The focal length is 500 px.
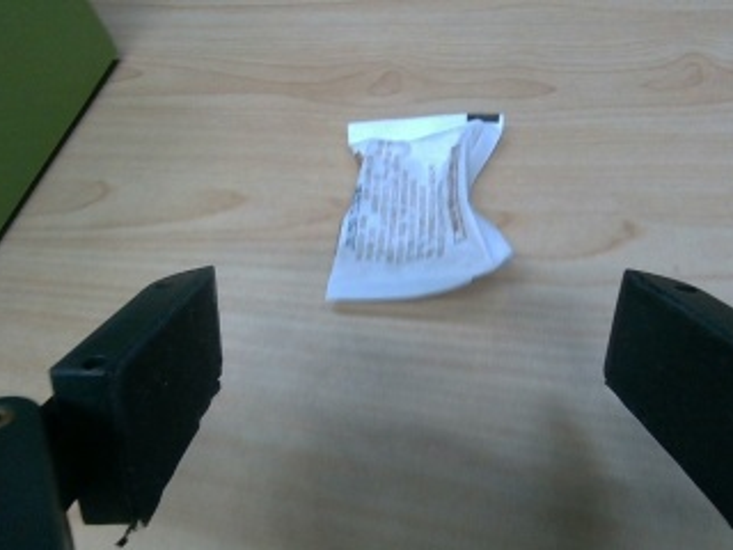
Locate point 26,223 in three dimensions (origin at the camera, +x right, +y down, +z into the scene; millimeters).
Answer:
(-115, -18, 167)

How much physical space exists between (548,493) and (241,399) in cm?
7.4

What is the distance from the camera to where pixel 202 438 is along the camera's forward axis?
121 mm

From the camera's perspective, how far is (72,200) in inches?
6.71

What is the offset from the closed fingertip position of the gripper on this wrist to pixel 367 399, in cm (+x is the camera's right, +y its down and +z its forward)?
(-0.8, 2.4, 0.9)

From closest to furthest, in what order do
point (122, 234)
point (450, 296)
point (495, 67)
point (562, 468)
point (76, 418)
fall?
point (76, 418) < point (562, 468) < point (450, 296) < point (122, 234) < point (495, 67)

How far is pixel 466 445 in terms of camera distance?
0.371ft

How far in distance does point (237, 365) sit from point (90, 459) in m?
0.067

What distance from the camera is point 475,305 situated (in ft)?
0.430

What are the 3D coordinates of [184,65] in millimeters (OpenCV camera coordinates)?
(-76, -87, 206)

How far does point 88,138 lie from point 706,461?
0.685 ft

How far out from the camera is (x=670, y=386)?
7.8 centimetres

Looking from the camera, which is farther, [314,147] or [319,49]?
[319,49]

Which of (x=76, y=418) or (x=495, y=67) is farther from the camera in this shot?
(x=495, y=67)

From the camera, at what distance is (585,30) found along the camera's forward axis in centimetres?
18.6

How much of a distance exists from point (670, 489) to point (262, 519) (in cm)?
8.7

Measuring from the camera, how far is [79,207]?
16.8 cm

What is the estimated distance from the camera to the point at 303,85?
0.189m

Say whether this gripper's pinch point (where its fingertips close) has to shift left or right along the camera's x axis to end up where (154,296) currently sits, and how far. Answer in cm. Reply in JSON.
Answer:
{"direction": "left", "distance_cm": 4.2}

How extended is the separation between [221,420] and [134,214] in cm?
8.0

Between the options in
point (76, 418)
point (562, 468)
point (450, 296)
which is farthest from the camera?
point (450, 296)

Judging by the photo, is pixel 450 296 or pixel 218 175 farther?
pixel 218 175

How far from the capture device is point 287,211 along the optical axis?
0.156 meters

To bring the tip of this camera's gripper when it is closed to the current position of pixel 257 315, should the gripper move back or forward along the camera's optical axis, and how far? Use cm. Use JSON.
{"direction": "forward", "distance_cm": 2.5}

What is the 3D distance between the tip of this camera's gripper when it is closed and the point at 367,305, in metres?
0.024

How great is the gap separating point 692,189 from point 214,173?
5.84 inches

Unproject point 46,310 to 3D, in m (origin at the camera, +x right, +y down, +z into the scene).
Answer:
(-0.095, 0.011, 0.147)
